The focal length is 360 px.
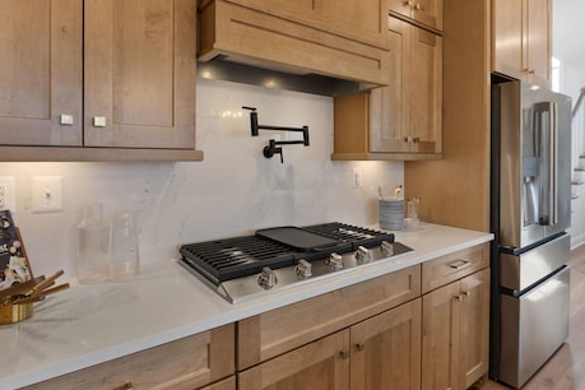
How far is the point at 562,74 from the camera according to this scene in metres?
4.63

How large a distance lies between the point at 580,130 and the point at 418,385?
222 inches

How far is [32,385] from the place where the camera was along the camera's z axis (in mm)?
846

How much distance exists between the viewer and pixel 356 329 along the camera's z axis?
142 centimetres

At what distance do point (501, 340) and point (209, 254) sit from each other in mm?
1791

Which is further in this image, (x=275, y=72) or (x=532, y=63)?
(x=532, y=63)

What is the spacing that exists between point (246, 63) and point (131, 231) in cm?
84

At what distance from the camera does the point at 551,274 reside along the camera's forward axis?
7.49 ft

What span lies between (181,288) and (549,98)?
2312 mm

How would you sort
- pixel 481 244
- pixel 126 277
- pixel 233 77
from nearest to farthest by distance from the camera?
1. pixel 126 277
2. pixel 233 77
3. pixel 481 244

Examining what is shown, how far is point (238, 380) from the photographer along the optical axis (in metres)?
1.14

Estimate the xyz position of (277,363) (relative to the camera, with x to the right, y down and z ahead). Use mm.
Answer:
(-46, 543, 1214)

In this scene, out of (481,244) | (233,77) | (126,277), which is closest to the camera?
(126,277)

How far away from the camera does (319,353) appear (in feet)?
4.31

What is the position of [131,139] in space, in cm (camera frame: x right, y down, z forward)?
(-53, -19, 120)

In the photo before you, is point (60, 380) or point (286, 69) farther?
point (286, 69)

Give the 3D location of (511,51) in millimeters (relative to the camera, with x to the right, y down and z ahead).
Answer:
(1365, -894, 2087)

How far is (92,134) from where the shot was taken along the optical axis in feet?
3.74

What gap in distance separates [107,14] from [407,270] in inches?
58.7

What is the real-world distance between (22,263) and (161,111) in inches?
24.8

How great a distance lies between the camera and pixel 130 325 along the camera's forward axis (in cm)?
101

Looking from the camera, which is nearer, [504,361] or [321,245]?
[321,245]

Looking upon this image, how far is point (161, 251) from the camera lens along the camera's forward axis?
1.57m
